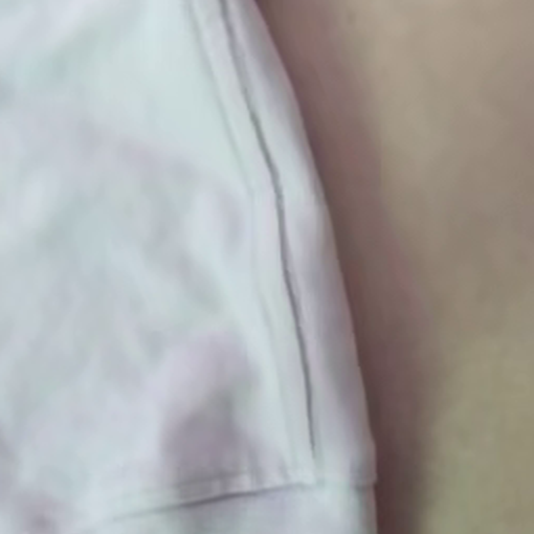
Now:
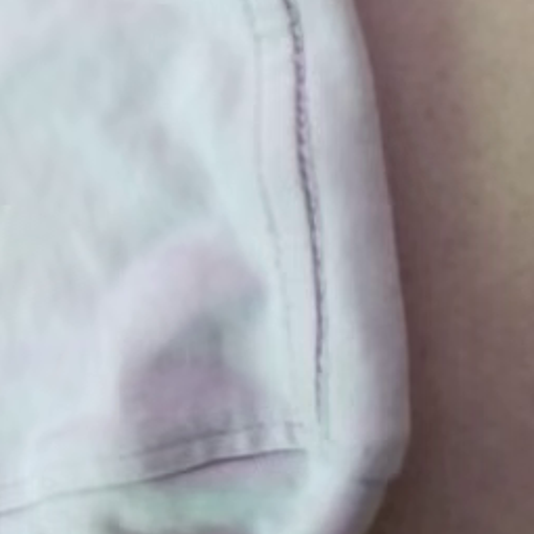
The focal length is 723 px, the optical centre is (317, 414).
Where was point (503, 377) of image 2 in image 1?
[433, 423]
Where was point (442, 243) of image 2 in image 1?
[385, 330]
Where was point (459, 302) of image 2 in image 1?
[399, 371]
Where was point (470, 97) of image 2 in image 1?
[400, 224]
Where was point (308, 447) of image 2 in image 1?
[304, 480]
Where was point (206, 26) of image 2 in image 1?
[213, 179]
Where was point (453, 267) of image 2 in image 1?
[393, 346]
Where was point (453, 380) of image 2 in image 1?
[397, 426]
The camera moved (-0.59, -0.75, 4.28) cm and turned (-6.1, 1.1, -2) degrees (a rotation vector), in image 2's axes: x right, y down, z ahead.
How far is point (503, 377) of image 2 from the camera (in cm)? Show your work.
Same point in image 1: (433, 423)
Lens distortion: small
Corrected for the turn = (433, 423) rotated by (6.1, -1.1, 2) degrees = (420, 350)
Disparity in x = 420 - 503 = -83 px
Pixels from centre = 420 - 317 = 103 px
Depth = (focal length * move right - pixels from centre * move ahead) / disparity = (723 * (-0.59) - 103 * 4.28) / (-83) = (-426.57 - 440.84) / (-83) = -867.41 / (-83) = 10.5 cm
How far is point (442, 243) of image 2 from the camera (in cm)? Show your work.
Same point in image 1: (385, 330)
Lens distortion: too large to triangulate
Depth by eye ≈ 9.9 cm
